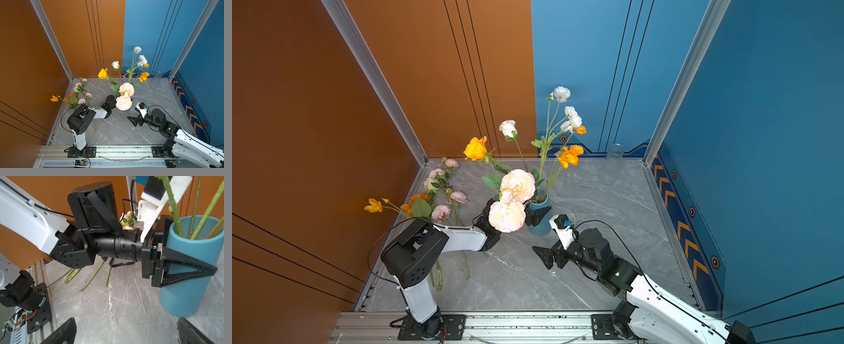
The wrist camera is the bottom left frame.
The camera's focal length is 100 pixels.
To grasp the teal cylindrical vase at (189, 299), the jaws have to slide right.
